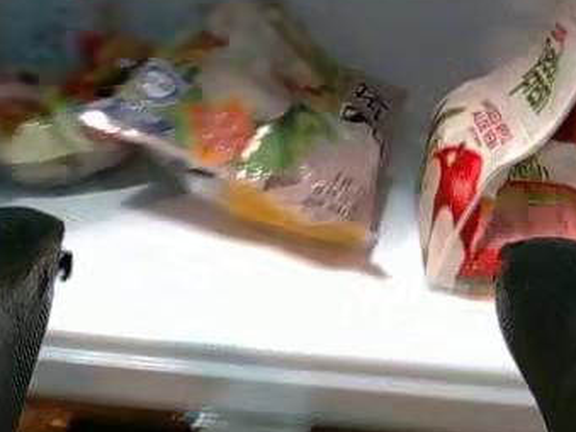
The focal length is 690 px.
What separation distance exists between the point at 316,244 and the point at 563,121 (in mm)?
108

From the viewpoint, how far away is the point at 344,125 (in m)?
0.31

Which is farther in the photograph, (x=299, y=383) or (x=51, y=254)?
(x=299, y=383)

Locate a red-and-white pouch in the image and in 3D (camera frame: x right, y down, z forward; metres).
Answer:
[519,162], at (0.087, -0.020, 0.267)

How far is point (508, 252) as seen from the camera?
0.10m

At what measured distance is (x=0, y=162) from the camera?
1.054ft

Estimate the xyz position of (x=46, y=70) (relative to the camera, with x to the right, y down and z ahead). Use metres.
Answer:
(-0.122, -0.073, 0.335)

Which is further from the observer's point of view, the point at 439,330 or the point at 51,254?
the point at 439,330

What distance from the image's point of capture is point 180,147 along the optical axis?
29.2 cm

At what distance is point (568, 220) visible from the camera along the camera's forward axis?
0.27 meters

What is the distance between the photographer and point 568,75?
0.24 metres

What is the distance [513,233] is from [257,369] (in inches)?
4.49

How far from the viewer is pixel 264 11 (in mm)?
325

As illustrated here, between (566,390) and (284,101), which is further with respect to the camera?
(284,101)

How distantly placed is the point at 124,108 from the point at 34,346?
21.8 centimetres

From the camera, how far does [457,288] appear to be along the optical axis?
285 millimetres

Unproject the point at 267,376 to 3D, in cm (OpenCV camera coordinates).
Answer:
(-0.8, 6.1, 26.2)

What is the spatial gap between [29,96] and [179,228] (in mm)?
99
